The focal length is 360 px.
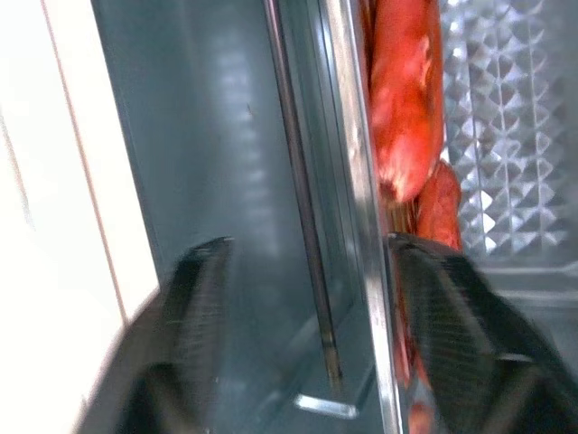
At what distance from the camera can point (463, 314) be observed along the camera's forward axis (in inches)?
2.61

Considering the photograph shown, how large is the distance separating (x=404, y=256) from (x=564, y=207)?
0.568 feet

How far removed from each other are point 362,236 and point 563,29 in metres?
0.184

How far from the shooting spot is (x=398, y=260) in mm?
101

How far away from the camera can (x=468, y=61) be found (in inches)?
8.35

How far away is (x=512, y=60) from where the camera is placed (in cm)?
20.2

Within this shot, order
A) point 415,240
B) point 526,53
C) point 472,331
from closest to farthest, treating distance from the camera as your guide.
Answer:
point 472,331 → point 415,240 → point 526,53

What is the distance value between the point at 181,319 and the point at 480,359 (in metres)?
0.054

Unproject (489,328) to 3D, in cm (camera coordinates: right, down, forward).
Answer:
(3.6, 2.0, 6.3)

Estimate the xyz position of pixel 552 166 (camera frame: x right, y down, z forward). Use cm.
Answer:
(15.6, -2.9, 20.5)

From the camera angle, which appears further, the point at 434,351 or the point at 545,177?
the point at 545,177

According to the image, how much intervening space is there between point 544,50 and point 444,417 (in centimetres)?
21.2

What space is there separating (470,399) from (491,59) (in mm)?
209

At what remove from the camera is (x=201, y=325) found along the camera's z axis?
7.0 centimetres

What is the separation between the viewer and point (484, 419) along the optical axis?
0.203 feet

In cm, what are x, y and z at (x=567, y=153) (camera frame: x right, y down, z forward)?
(16.1, -3.6, 20.0)

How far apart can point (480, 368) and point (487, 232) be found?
0.194 m

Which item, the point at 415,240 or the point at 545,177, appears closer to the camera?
the point at 415,240

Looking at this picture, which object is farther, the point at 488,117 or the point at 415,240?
the point at 488,117

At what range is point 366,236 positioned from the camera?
108 mm

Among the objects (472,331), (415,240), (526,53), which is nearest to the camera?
(472,331)

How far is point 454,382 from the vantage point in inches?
2.73

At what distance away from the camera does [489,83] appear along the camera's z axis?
0.209 meters
